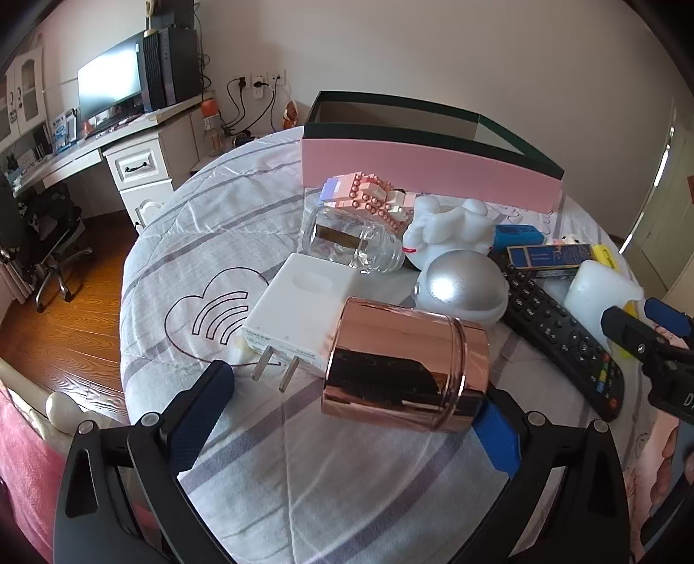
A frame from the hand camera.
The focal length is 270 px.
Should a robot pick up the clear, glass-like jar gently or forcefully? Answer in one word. Gently
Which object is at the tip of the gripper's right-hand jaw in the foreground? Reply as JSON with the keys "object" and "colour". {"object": "shiny cylinder", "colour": "copper"}
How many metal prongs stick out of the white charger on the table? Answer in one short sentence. The charger has two metal prongs.
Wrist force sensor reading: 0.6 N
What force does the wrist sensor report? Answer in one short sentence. The wrist sensor reports a force of 0.6 N.
What's the distance to the copper tin near 403,369 from the camera position, in cm? 7.8 cm
is the camera less than 24 cm away from the table near 182,243 yep
